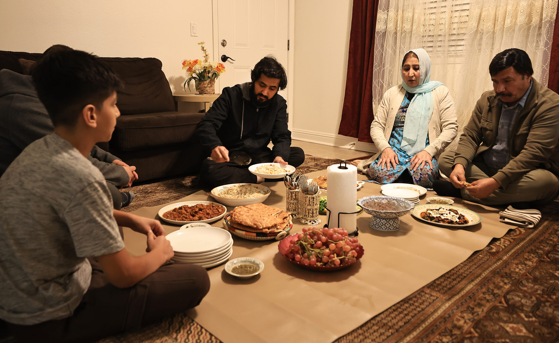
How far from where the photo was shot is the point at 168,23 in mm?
4311

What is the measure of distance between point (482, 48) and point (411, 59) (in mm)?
1037

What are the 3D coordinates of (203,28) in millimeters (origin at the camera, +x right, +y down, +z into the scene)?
(-933, -1768, 4643)

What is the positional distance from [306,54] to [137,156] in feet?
10.8

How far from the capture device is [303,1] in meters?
5.41

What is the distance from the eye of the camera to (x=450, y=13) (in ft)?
12.5

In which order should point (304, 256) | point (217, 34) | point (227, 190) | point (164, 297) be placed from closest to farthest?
point (164, 297), point (304, 256), point (227, 190), point (217, 34)

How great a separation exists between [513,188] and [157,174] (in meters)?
2.65

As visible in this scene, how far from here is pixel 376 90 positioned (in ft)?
14.9

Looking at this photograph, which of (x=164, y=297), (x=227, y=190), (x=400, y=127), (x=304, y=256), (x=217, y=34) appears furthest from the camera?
(x=217, y=34)

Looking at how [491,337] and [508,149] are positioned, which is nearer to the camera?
[491,337]

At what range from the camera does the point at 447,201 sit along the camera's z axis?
240cm

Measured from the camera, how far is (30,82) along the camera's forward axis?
1800mm

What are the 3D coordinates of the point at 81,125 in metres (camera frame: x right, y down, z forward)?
(-0.53, -0.12, 1.02)

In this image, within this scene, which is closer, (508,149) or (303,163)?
(508,149)

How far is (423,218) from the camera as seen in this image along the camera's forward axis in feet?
7.08

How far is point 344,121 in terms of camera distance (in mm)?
5064

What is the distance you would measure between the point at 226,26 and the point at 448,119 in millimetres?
3101

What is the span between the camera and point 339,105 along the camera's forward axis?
5.22 meters

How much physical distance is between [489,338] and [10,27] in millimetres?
4127

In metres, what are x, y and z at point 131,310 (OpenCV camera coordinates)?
(-0.46, 0.44, 1.19)

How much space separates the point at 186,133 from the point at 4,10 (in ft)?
6.17

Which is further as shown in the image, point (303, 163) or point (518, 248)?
point (303, 163)
